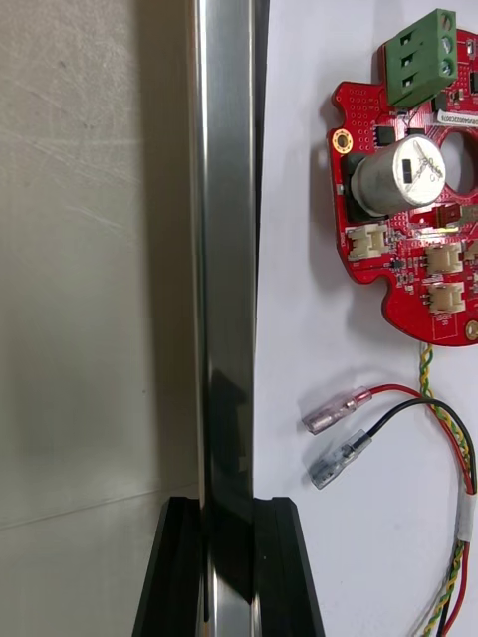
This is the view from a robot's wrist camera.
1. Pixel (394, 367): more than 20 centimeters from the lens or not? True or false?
false
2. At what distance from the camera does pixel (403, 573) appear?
16.4 centimeters
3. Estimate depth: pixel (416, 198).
9.9 centimeters
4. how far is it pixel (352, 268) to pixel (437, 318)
3.7 centimeters
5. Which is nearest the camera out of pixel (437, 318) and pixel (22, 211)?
pixel (22, 211)
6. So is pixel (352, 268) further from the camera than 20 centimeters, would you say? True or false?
false
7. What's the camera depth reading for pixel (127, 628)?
12.0 centimeters
